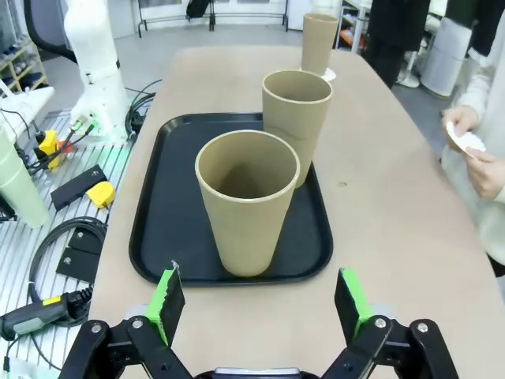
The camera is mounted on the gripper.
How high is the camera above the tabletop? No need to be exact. 0.32m
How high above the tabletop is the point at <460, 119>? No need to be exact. 0.10m
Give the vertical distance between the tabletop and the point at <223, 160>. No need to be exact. 0.13m
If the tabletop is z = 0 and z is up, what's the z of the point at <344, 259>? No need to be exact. 0.00m
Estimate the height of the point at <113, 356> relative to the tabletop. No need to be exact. 0.22m
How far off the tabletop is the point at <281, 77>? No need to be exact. 0.15m
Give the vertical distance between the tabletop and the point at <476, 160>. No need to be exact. 0.09m
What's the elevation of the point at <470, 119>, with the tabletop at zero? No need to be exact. 0.11m
